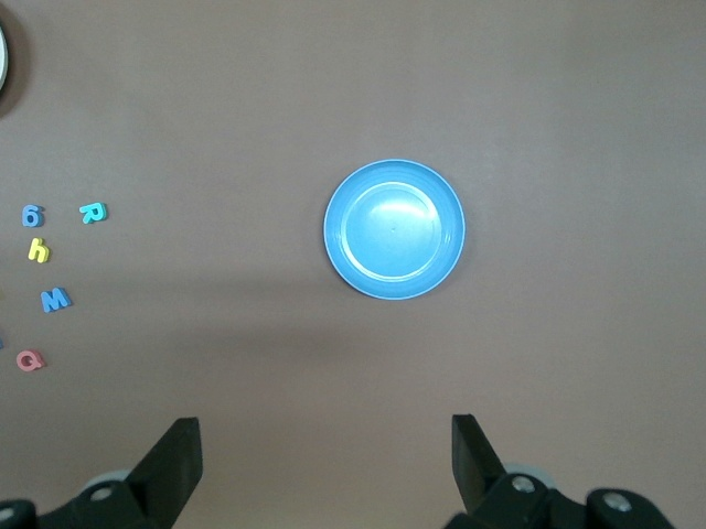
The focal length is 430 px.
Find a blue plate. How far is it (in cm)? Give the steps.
Pixel: (393, 220)
Endpoints: (323, 229), (464, 229)
Apparent span = 464 - 323 = 141 px
Physical span: about 19.8 cm
Distance from the camera = focal length * physical span / apparent span = 430 * 19.8 / 141 = 60.4 cm
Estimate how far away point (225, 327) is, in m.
0.65
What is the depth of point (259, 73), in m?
0.61
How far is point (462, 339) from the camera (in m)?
0.63
